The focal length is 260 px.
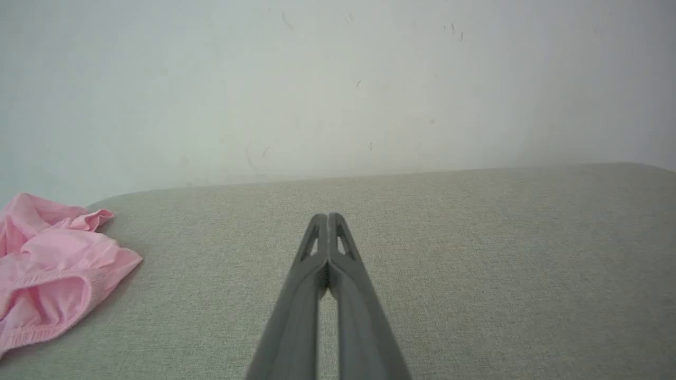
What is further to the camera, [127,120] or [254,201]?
[127,120]

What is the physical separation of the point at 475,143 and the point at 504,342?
0.472m

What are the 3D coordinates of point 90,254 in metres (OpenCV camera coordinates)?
(-0.258, 0.075, 0.259)

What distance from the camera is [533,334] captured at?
0.654 ft

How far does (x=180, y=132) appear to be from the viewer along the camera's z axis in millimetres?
534

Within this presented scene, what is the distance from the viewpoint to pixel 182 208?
15.15 inches

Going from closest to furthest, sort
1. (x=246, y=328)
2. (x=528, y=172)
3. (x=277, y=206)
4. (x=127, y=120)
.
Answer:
(x=246, y=328)
(x=277, y=206)
(x=528, y=172)
(x=127, y=120)

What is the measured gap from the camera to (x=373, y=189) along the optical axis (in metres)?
0.398

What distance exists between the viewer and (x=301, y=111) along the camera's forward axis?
20.45 inches

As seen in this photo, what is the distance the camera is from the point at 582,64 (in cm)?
48.8

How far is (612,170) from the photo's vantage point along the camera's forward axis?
43.0 centimetres

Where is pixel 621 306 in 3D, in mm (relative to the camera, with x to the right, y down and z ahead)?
(249, 109, 212)

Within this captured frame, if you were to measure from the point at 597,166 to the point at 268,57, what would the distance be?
612 mm

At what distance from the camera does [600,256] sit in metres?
0.258

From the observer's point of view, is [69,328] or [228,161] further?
[228,161]

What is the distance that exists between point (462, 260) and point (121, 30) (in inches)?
24.47

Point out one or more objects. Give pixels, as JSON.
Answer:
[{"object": "gathered hem", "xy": [32, 334]}]

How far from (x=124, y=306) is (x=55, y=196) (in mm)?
619
